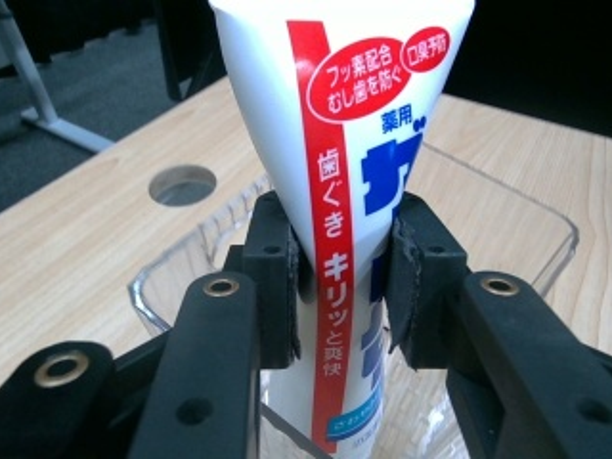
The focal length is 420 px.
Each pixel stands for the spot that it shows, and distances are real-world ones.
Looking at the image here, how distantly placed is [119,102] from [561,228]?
1.809 metres

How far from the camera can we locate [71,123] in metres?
1.544

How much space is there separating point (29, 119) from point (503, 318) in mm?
1812

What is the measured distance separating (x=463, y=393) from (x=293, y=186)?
0.050 meters

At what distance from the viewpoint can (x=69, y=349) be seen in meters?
0.062

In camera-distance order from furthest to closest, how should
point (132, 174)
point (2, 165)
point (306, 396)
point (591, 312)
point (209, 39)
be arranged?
point (2, 165)
point (209, 39)
point (132, 174)
point (591, 312)
point (306, 396)

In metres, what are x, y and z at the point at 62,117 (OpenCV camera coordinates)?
(-0.925, -0.424, 1.570)

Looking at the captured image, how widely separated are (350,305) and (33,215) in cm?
27.4

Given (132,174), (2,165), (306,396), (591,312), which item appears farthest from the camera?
(2,165)

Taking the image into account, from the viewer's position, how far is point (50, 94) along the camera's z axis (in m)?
1.687

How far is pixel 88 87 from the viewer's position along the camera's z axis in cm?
173.5

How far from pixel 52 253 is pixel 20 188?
1.271 metres

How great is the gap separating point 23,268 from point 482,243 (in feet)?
0.842

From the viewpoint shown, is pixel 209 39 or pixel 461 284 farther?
pixel 209 39

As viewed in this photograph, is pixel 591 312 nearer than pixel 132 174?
Yes

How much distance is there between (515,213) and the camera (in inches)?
5.68

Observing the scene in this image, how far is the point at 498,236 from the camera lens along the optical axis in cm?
15.2

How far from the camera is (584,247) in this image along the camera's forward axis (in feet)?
0.896

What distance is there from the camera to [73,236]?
271mm

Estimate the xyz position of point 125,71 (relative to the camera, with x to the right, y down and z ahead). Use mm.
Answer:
(-805, -702, 1842)

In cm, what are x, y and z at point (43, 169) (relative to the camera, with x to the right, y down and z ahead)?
(-86.4, -19.8, 135.9)

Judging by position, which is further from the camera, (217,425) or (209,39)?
(209,39)

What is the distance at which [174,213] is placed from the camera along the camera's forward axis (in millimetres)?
288
